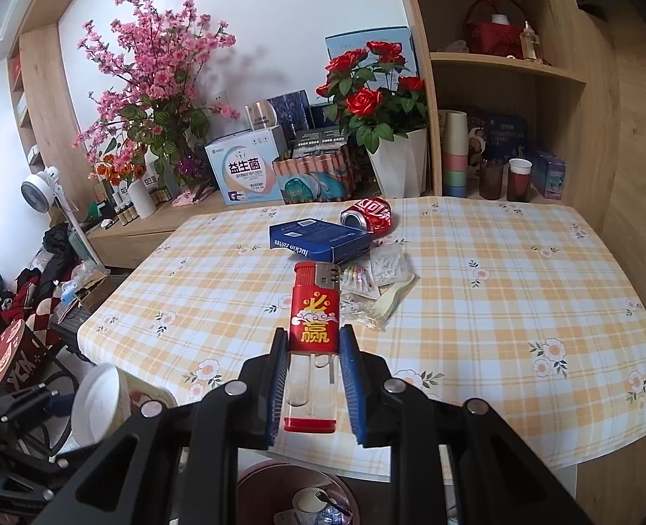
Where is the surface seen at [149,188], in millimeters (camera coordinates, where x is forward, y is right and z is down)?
(1241, -936, -406)

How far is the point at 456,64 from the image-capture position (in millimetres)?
506

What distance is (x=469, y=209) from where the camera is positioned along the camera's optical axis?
22.18 inches

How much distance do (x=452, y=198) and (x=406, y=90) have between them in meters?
0.29

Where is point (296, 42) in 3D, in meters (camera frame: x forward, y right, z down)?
(0.764, -0.088, -0.799)

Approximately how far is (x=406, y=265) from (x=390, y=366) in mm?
188

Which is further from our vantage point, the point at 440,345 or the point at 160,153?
the point at 160,153

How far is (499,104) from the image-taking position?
0.66 m

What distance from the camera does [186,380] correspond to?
1.104 ft

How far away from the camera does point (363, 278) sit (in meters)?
0.41

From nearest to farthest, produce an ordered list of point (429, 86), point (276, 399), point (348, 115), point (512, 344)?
1. point (276, 399)
2. point (512, 344)
3. point (429, 86)
4. point (348, 115)

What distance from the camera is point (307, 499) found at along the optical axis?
49.6cm

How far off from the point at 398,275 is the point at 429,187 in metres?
0.39

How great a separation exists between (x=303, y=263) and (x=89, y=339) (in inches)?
24.71

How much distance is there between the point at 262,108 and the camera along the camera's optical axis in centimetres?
80.3

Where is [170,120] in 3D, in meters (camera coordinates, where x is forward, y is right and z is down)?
(0.903, -0.625, -0.595)

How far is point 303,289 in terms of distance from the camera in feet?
0.44

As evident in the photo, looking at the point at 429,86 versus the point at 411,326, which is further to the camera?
the point at 429,86

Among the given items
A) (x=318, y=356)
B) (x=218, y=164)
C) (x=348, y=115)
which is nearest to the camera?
(x=318, y=356)

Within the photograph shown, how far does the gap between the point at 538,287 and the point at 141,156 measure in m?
1.37

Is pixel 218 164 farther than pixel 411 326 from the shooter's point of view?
Yes

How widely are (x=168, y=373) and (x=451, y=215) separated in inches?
24.55

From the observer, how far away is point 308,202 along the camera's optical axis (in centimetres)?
76.5
